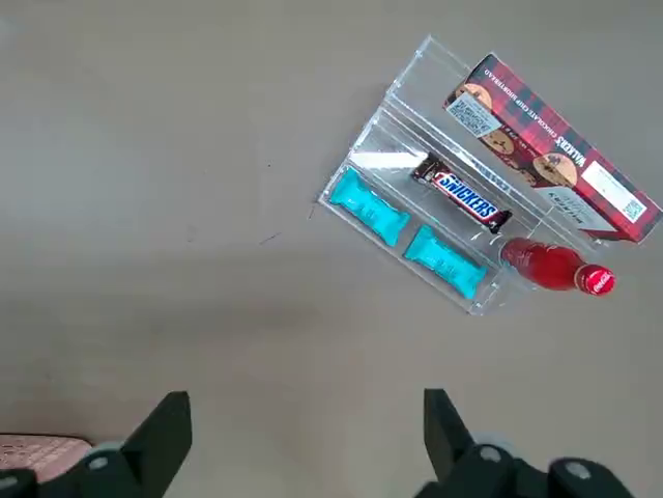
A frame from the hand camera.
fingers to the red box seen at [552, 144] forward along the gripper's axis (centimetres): 24.7
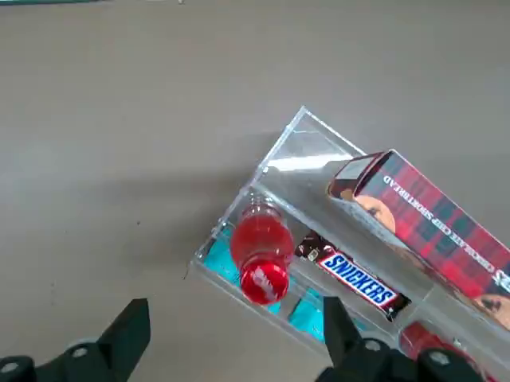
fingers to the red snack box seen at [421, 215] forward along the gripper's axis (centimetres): 4.3
